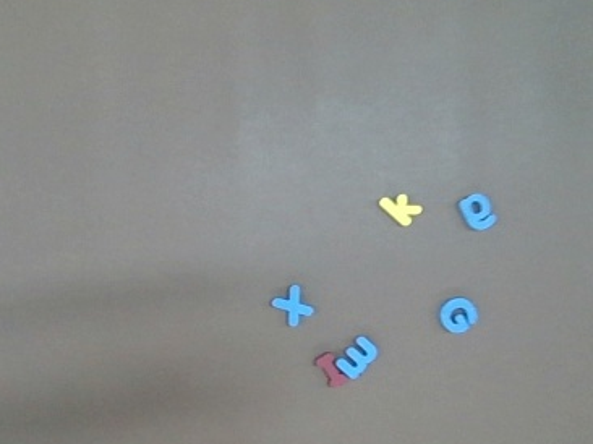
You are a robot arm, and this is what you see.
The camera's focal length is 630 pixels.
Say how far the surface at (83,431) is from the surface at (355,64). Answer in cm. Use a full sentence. A string stretched from the surface at (83,431) to the surface at (355,64) would measure 42.2cm.
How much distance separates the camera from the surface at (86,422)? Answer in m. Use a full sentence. The surface at (86,422) sits 0.563m from the camera.
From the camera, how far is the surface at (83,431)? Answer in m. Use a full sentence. The distance from the camera to the surface at (83,431) is 0.563m.
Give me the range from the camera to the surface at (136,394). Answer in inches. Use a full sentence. From where the picture was taken, the surface at (136,394) is about 22.3in away.
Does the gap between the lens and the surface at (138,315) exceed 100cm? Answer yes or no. no
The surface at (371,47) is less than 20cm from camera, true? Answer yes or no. no
